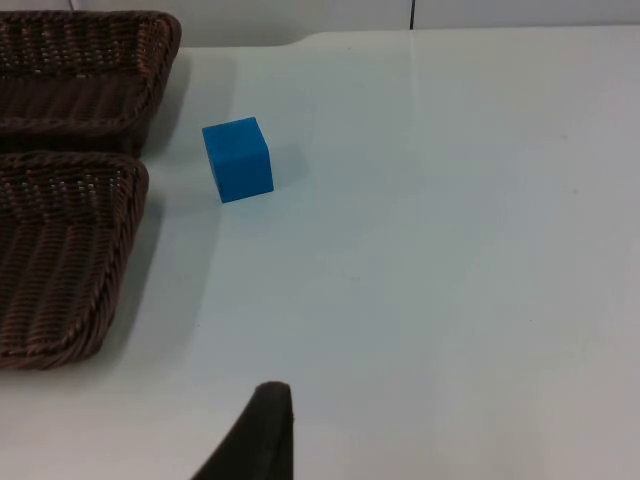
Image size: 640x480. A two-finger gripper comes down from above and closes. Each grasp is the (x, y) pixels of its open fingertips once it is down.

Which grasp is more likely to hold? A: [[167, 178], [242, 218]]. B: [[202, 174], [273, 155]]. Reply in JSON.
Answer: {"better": "B", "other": "slips"}

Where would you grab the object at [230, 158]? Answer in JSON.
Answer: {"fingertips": [[200, 175], [277, 156]]}

